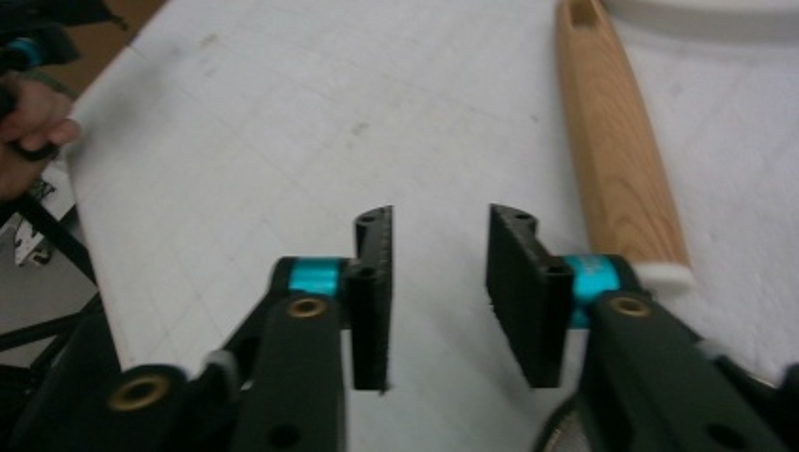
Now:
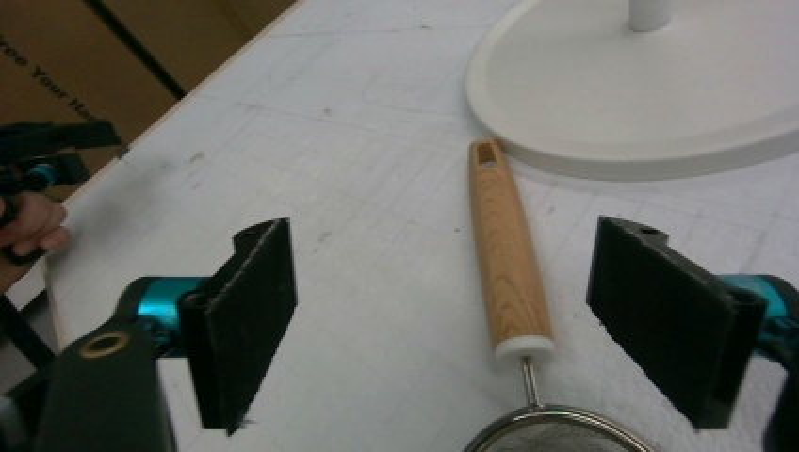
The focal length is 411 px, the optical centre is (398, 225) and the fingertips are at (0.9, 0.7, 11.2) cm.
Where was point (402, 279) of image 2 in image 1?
[460, 181]
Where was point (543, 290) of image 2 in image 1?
[673, 200]
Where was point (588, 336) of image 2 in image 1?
[734, 264]
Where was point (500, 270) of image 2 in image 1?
[612, 169]
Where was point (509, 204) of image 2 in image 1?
[623, 79]
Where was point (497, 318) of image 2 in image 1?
[609, 236]
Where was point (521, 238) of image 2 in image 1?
[640, 126]
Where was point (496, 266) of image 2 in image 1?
[606, 164]
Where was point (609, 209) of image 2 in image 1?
[777, 88]
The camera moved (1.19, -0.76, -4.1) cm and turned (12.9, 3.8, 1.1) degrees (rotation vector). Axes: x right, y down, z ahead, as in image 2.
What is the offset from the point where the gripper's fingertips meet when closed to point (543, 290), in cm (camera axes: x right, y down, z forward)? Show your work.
Same point in image 1: (673, 200)
Lens distortion: small
With the camera's turn undone = (673, 200) rotated by (-12.9, -3.8, -1.1) degrees = (638, 287)
Shift in x = 638 − 543 = 95 px
Pixels from centre = 638 − 398 = 240 px
Depth = (focal length × move right − pixels from centre × move ahead) ÷ shift = (411 × 1.19 − 240 × (-4.1)) ÷ 95 = (489.09 − (-984)) ÷ 95 = 1473.09 ÷ 95 = 15.5 cm
Right of the camera = (x − centre x) × depth ÷ focal length = (543 − 398) × 15.5 ÷ 411 = 5.5 cm
Down from the camera = (y − centre y) × depth ÷ focal length = (290 − 225) × 15.5 ÷ 411 = 2.5 cm
Offset = (right, down, depth) − fingertips = (5.5, 2.5, 15.5) − (0.9, 0.7, 11.2) = (4.6, 1.8, 4.3) cm
Would closing now pinch that exact spot? no
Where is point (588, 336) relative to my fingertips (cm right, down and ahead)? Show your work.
Same point in image 1: (734, 264)
Lens distortion: small
With the camera's turn undone = (734, 264) rotated by (-12.9, -3.8, -1.1) degrees = (706, 350)
Shift in x = 706 − 588 = 118 px
Pixels from centre = 706 − 398 = 308 px
Depth = (focal length × move right − pixels from centre × move ahead) ÷ shift = (411 × 1.19 − 308 × (-4.1)) ÷ 118 = (489.09 − (-1262.8)) ÷ 118 = 1751.89 ÷ 118 = 14.8 cm
Right of the camera = (x − centre x) × depth ÷ focal length = (588 − 398) × 14.8 ÷ 411 = 6.8 cm
Down from the camera = (y − centre y) × depth ÷ focal length = (336 − 225) × 14.8 ÷ 411 = 4.0 cm
Offset = (right, down, depth) − fingertips = (6.8, 4.0, 14.8) − (0.9, 0.7, 11.2) = (5.9, 3.3, 3.6) cm
Would closing now pinch that exact spot? no
